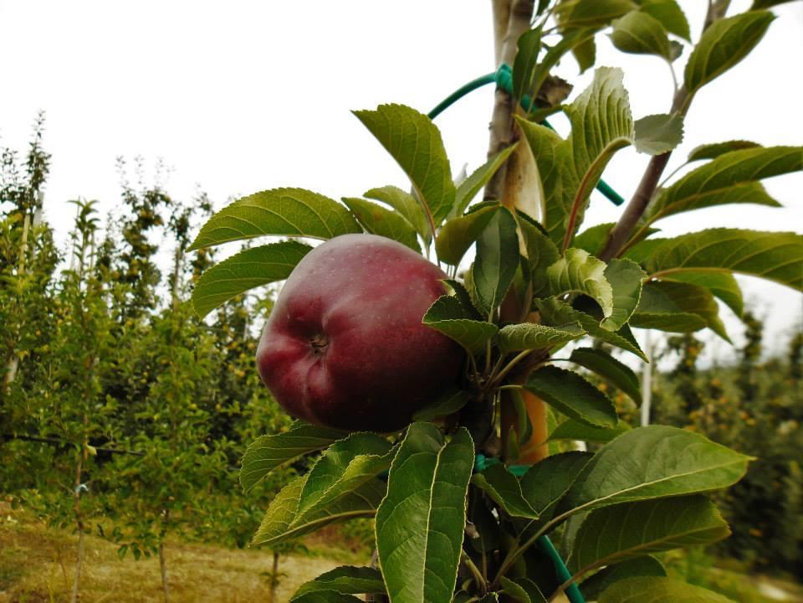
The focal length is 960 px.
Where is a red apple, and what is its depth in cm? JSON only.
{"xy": [357, 337], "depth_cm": 37.3}
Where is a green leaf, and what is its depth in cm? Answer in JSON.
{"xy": [653, 469], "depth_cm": 35.9}
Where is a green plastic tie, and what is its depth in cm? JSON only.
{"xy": [525, 105], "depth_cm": 46.2}
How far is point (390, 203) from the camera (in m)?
0.436
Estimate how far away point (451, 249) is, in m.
0.410
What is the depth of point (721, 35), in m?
0.378
